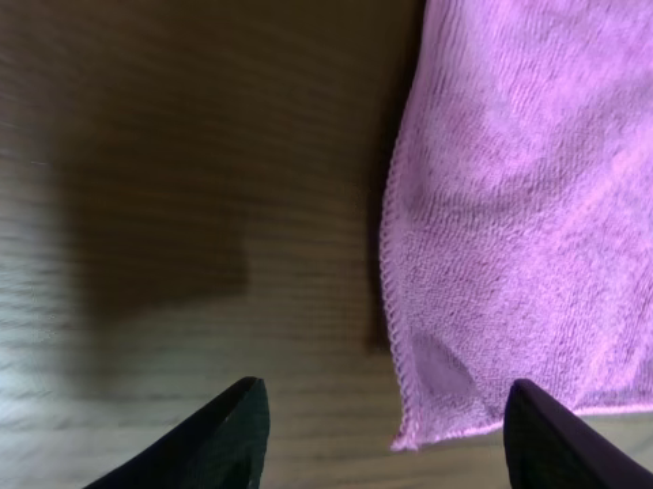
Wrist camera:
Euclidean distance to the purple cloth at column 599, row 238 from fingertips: 13.6 cm.
